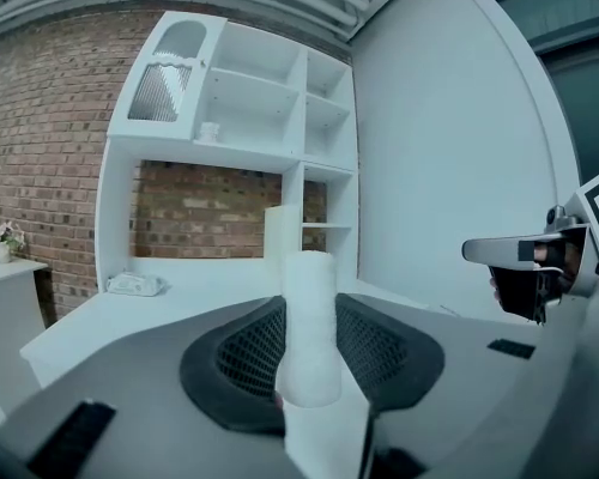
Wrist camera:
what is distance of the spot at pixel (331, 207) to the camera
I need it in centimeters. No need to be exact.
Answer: 94 centimeters
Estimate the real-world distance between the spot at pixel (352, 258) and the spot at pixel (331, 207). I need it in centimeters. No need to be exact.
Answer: 30 centimeters
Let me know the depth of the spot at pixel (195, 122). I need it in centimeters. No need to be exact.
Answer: 48 centimeters
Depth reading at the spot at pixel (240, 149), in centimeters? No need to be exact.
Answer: 55 centimeters
